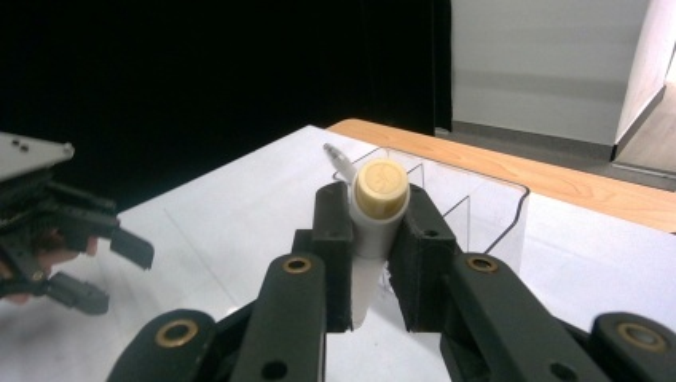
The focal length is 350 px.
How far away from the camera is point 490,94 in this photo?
1.715m

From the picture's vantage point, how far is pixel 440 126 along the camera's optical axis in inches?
79.17

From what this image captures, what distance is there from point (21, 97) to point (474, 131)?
1.814 metres

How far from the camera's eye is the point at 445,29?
169.1cm

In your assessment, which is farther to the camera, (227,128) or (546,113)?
(546,113)

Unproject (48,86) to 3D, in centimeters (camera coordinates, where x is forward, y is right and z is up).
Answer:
(73.7, -61.9, 22.3)

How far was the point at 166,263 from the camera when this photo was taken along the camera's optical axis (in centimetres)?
38.8

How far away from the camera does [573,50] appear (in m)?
1.362

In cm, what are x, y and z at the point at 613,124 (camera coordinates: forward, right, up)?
(138.4, 111.0, 26.4)

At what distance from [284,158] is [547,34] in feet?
4.561

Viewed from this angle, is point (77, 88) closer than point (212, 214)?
No

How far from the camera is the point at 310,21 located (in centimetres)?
113.8

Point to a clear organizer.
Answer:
(487, 207)

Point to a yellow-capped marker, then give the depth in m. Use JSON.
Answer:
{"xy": [375, 215], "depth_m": 0.087}

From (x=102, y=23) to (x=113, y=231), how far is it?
2.334 feet

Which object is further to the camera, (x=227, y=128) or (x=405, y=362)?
(x=227, y=128)

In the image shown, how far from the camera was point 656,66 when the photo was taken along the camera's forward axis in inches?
58.57

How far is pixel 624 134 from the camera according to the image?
1458 millimetres

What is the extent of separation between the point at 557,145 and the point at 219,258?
1.671m
